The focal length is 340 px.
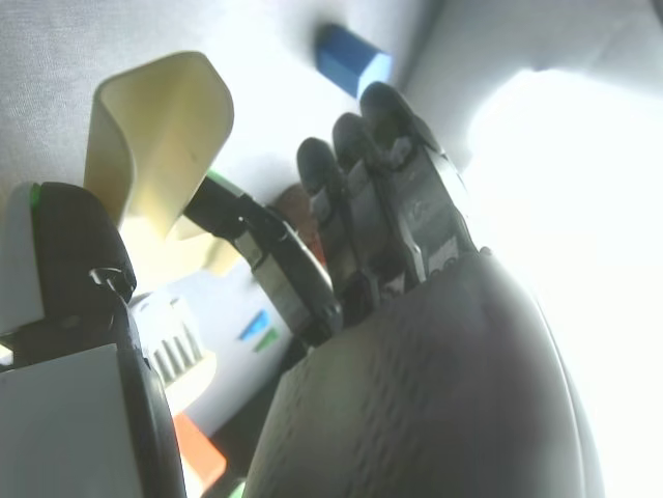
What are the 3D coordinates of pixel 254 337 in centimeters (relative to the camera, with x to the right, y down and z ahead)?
(-14.7, 10.7, 50.1)

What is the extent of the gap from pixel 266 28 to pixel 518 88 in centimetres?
21.0

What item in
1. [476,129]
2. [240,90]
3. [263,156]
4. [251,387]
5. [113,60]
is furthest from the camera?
[251,387]

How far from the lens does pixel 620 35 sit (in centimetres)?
21.7

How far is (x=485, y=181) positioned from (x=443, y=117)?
7.6cm

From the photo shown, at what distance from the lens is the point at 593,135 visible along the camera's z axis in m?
0.263

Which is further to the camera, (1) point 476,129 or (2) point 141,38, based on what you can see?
(1) point 476,129

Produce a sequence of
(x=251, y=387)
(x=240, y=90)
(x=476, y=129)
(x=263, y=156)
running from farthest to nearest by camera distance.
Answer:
(x=251, y=387), (x=476, y=129), (x=263, y=156), (x=240, y=90)

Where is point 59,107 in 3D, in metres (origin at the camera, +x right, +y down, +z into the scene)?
(-0.107, -0.057, 0.121)

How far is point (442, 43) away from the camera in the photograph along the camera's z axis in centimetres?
30.4

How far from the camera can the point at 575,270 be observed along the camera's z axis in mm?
362

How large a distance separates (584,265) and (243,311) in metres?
0.377

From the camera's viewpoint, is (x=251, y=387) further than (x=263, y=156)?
Yes

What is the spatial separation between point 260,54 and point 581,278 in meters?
0.369

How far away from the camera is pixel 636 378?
0.399 meters

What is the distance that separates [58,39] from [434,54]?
0.294 meters

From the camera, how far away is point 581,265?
353 mm

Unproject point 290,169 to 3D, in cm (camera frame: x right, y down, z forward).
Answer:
(-5.2, -7.7, 27.6)

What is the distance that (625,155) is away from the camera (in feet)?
0.845

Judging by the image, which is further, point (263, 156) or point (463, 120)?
point (463, 120)

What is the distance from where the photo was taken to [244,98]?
189 millimetres

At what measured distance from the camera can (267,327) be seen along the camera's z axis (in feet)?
1.706
